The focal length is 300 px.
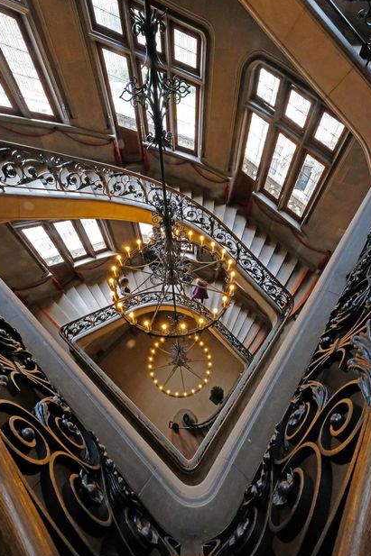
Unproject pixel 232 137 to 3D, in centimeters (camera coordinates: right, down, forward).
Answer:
(116, -351, 744)

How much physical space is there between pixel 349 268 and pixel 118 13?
7.02m

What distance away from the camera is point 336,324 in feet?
5.12

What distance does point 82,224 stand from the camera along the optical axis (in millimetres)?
8531

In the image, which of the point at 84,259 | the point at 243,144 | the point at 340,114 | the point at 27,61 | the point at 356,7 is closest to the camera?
the point at 340,114

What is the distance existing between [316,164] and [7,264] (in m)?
7.41

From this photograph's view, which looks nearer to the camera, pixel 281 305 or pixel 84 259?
pixel 281 305

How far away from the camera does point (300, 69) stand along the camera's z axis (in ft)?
10.7

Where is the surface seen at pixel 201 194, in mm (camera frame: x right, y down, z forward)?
(477, -2503, 8854)

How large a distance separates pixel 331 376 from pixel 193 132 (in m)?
7.85

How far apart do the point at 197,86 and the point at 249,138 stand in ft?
5.63

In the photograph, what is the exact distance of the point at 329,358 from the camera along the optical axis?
1.38 metres

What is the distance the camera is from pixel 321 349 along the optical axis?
1570mm

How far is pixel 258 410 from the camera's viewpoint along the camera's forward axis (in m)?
2.14

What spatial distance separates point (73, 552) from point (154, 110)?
8.42 feet

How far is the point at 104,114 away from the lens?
7395mm

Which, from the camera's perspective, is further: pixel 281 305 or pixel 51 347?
pixel 281 305

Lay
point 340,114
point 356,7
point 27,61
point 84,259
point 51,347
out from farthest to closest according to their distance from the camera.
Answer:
point 84,259 → point 27,61 → point 356,7 → point 340,114 → point 51,347

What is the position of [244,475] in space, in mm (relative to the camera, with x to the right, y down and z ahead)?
(367, 1242, 1856)

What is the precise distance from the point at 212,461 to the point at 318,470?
271 cm

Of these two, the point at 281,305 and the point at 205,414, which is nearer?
the point at 281,305

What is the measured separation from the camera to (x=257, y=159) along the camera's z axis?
24.7ft

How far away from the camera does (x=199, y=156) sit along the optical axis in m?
8.20
